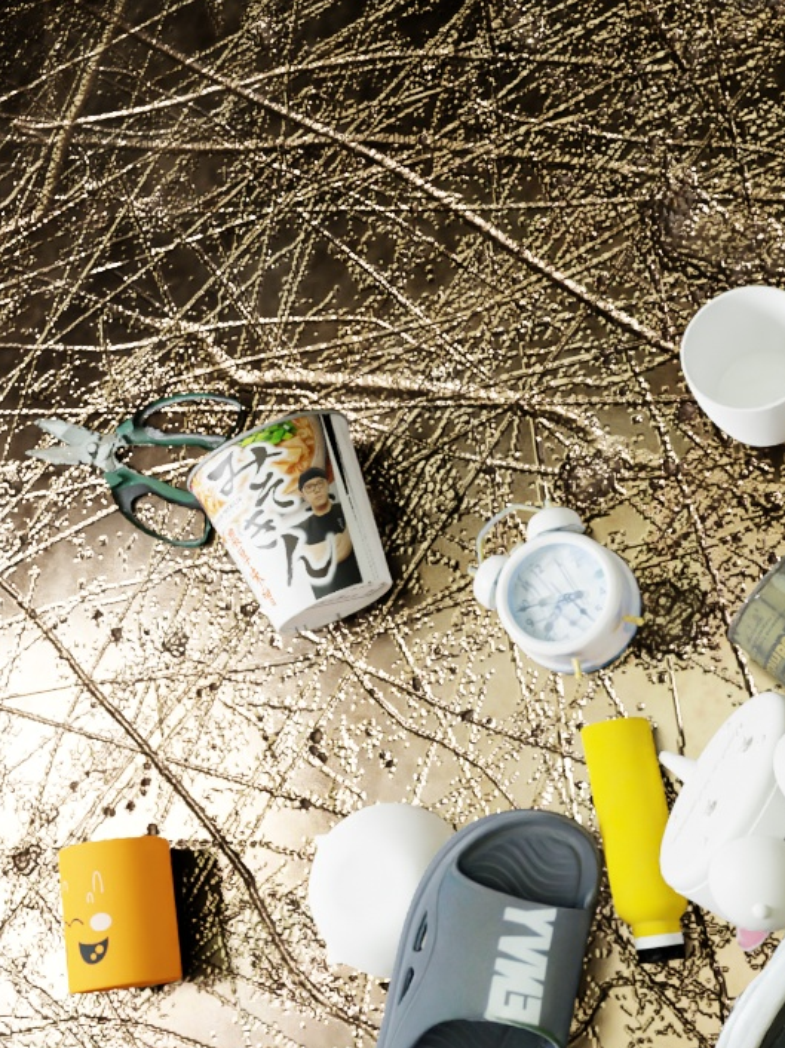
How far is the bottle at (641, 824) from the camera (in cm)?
83.3
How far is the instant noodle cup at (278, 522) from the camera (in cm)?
95.0
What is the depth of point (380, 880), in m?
0.86
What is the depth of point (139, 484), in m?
1.08
